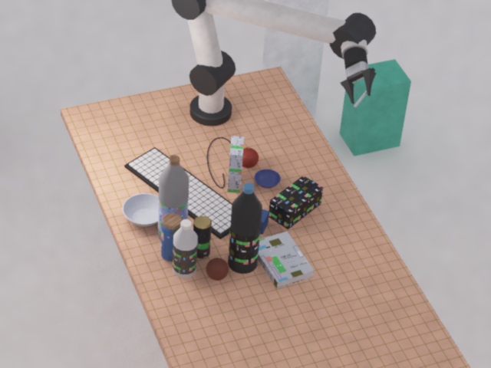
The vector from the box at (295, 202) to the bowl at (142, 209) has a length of 0.5 m.
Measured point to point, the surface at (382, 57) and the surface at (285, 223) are 2.2 m apart.
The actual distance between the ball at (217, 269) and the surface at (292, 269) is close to 0.2 m.
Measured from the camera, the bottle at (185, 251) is 3.8 m away.
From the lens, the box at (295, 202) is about 4.1 m away.
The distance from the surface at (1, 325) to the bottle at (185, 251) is 1.3 m.
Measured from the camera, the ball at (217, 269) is 3.9 m away.
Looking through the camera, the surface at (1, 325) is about 4.8 m away.
